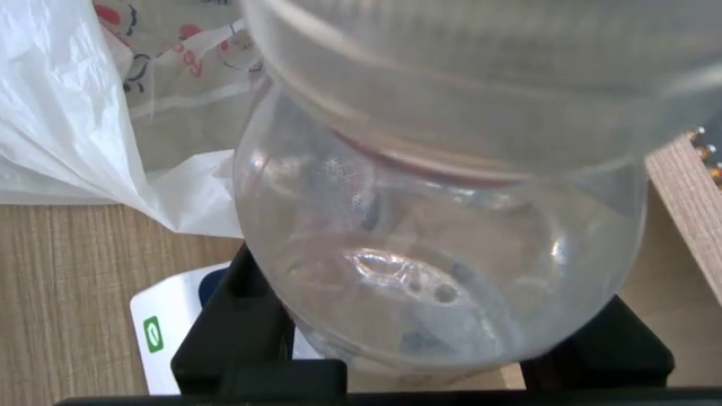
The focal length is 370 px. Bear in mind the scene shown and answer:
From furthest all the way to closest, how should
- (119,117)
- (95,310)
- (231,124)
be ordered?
(231,124) → (95,310) → (119,117)

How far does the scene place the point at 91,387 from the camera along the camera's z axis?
0.622 ft

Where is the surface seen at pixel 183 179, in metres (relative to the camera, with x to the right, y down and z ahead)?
(-0.088, -0.011, 0.184)

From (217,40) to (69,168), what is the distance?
188 mm

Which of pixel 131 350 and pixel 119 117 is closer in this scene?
pixel 119 117

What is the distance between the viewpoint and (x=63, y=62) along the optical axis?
15.2cm

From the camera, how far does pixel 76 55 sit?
152 millimetres

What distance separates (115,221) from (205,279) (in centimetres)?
8.3

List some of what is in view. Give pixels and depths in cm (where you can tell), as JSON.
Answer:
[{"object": "shopping bag", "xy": [78, 124], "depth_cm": 15.8}, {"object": "jar", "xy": [439, 226]}, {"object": "scanner", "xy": [169, 321], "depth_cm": 19.0}]

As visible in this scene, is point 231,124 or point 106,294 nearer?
point 106,294

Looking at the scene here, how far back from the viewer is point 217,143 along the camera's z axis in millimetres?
297

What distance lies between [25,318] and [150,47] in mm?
200

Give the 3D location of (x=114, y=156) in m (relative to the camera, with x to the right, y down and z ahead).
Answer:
(-0.107, -0.020, 0.160)

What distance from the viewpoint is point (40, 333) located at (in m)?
0.184

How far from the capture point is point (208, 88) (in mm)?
309

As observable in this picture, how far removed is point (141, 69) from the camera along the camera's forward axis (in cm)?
25.9

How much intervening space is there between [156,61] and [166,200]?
0.505ft

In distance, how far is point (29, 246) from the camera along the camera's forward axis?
0.635ft
